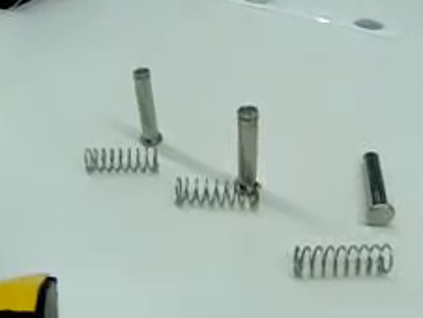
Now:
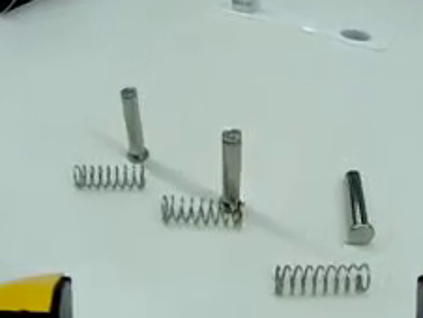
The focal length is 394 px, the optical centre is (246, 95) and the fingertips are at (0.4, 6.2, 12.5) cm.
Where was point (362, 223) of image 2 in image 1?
[381, 203]
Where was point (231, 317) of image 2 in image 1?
[246, 300]
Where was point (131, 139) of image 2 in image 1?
[144, 121]
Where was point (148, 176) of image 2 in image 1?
[162, 159]
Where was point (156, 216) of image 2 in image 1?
[169, 198]
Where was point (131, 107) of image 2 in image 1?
[144, 88]
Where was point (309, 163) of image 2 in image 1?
[325, 146]
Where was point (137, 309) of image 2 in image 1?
[147, 294]
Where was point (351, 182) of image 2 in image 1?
[369, 163]
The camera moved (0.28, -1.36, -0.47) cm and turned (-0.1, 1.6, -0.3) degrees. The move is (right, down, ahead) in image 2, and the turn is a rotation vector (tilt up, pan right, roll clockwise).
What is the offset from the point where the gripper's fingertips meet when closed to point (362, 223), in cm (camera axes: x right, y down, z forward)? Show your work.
Same point in image 1: (381, 203)
Lens distortion: too large to triangulate
Estimated depth ≈ 22.1 cm
Right of the camera ≈ 7.0 cm
Down from the camera ≈ 7.7 cm
From the fingertips = (right, down, depth) - fingertips = (7.0, 7.7, 22.1) - (0.4, 6.2, 12.5) = (6.6, 1.5, 9.6) cm
If I closed now, would that point be between the fingertips? no
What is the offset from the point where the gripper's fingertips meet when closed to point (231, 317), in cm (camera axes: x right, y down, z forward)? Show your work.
Same point in image 1: (246, 300)
Lens distortion: too large to triangulate
Estimated depth ≈ 18.1 cm
Right of the camera ≈ -0.8 cm
Down from the camera ≈ 11.5 cm
From the fingertips = (right, down, depth) - fingertips = (-0.8, 11.5, 18.1) - (0.4, 6.2, 12.5) = (-1.2, 5.3, 5.6) cm
If I closed now, would that point be between the fingertips? no
